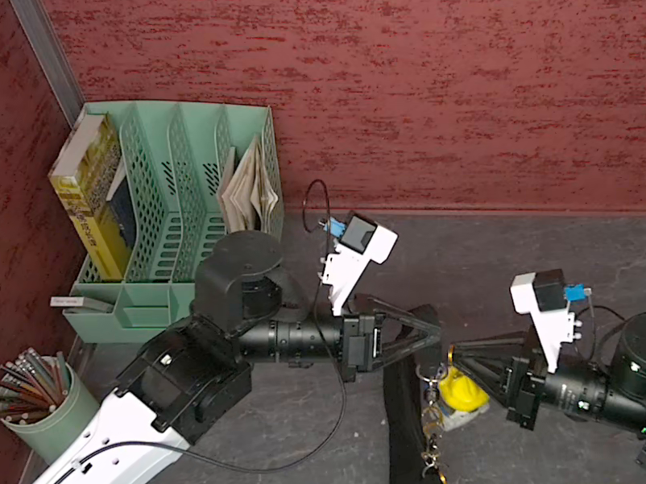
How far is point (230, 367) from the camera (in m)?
0.502
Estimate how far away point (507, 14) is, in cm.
92.5
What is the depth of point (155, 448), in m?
0.441
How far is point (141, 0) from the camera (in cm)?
91.9
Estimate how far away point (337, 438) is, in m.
0.924
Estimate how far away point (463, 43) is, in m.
0.965
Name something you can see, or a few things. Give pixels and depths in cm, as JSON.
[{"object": "yellow book", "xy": [80, 177], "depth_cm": 92.2}]
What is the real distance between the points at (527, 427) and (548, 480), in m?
0.387
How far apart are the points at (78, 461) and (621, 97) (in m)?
1.015
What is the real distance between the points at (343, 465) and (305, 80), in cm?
64.8
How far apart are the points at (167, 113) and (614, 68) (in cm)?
78.2
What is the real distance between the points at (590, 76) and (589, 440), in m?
0.614
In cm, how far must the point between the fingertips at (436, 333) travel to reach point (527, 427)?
12.4
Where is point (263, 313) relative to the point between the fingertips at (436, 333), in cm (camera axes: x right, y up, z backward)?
-15.4, 2.5, 7.7
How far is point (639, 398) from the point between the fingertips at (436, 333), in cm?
18.8
